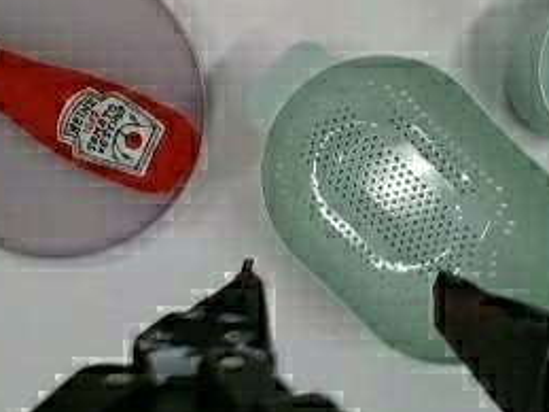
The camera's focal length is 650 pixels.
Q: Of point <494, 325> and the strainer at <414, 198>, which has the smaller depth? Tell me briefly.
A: point <494, 325>
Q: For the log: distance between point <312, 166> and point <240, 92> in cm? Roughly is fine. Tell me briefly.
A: Approximately 10 cm.
